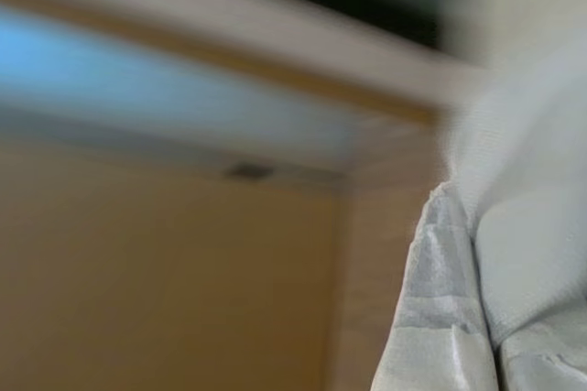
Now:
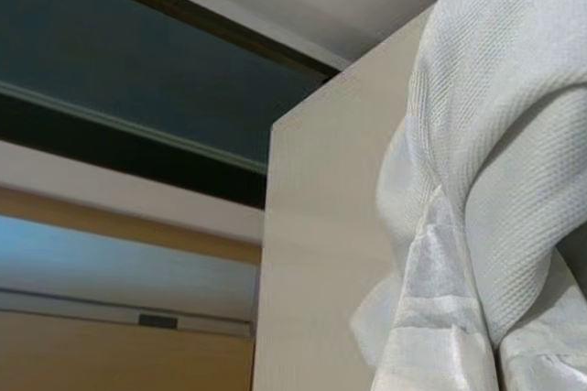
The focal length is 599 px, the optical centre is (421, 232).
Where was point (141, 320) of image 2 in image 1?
[235, 169]
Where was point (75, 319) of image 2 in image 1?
[172, 163]
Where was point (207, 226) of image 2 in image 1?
[328, 66]
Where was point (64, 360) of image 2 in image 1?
[164, 203]
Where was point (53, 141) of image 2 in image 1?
out of view
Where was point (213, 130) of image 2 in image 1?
out of view
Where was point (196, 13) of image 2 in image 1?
out of view
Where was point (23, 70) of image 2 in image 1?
out of view
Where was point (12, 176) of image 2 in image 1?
out of view
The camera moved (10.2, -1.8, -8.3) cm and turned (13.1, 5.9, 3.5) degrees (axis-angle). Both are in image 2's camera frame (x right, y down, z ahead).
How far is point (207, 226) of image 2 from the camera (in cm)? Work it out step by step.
In image 1: (328, 66)
Lens distortion: small
Corrected for the turn = (328, 66) rotated by (-13.1, -5.9, -3.5) degrees = (262, 213)
Shift in x = 262 - 207 = 55 px
Pixels from centre = 262 - 421 = -159 px
Depth = (focal length * move right - pixels from centre * move ahead) / shift = (599 * 10.2 - (-159) * (-8.3)) / 55 = (6109.8 - 1319.7) / 55 = 4790.1 / 55 = 87.1 cm
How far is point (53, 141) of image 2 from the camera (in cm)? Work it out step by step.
In image 1: out of view, so can't triangulate
Depth by eye ≈ 57.4 cm
